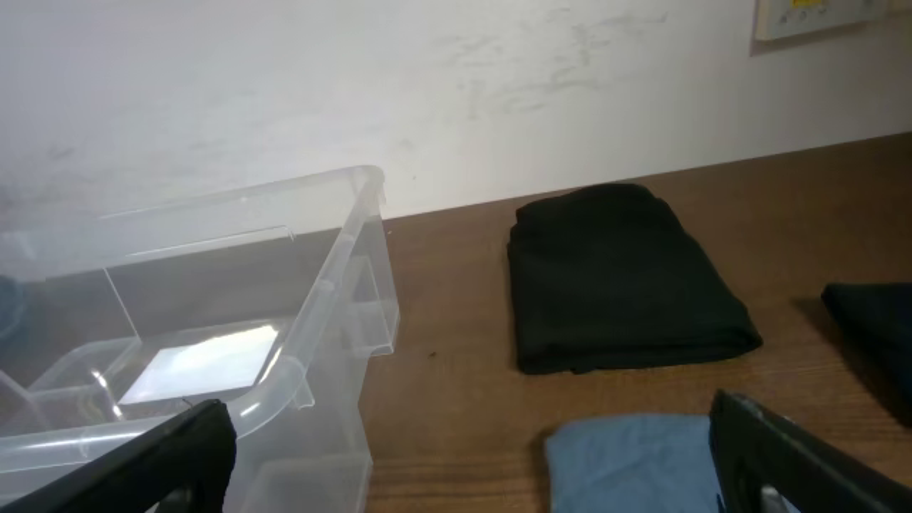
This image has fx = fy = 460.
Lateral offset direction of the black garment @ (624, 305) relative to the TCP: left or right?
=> right
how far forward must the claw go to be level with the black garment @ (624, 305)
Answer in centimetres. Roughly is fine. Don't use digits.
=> twenty-three centimetres
